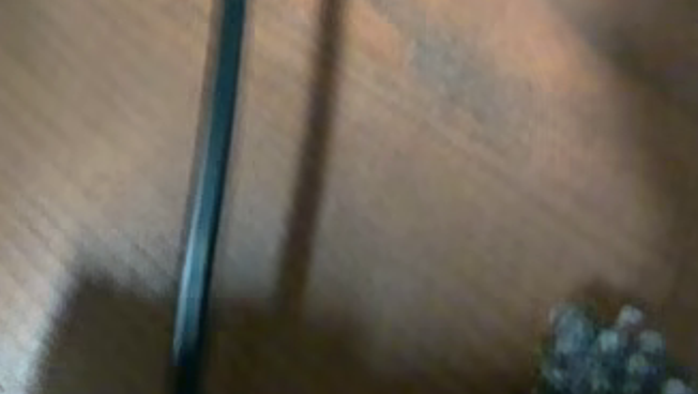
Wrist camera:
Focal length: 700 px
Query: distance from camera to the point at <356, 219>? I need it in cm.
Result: 11.2cm
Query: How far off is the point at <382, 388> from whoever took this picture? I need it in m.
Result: 0.107m
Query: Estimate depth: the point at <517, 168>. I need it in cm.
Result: 11.2cm
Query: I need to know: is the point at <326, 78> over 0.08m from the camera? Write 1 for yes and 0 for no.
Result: 1
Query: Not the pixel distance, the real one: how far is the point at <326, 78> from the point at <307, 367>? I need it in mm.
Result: 46mm
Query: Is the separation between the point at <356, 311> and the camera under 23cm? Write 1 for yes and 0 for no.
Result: 1
